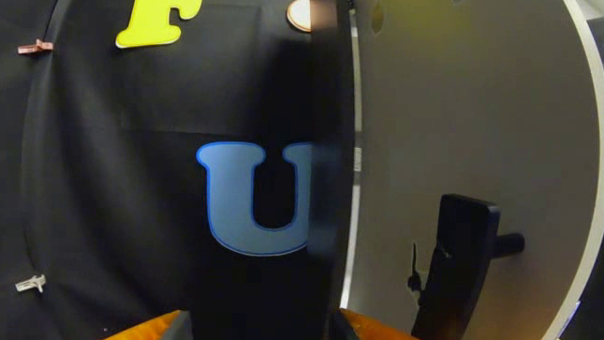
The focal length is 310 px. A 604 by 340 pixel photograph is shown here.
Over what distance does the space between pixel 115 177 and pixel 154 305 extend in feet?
1.317

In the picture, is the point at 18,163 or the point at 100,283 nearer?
the point at 18,163

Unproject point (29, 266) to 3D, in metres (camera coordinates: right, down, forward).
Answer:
(-0.682, 0.285, 0.484)

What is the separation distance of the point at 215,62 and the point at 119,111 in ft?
0.898

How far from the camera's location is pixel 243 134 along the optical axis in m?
0.662

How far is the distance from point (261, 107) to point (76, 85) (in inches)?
19.40

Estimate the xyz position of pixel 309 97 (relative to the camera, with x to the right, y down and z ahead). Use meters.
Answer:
(0.020, -0.189, 0.677)

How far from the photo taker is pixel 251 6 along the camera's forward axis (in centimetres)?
65.2

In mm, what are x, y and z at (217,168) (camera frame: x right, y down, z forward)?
(-190, -5, 659)

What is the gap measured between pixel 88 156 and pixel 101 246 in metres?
0.266

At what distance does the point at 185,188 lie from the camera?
651mm

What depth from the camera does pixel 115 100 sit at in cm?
61.1

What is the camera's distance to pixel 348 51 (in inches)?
12.17

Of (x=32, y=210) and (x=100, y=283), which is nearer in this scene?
(x=32, y=210)

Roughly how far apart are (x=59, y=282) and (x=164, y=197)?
17.32 inches

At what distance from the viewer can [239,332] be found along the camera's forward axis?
0.690m

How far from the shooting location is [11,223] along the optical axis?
0.448 metres

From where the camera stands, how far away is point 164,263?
0.649 meters

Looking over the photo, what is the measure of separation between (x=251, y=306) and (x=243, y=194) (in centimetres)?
33.8

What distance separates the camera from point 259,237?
68.0 cm
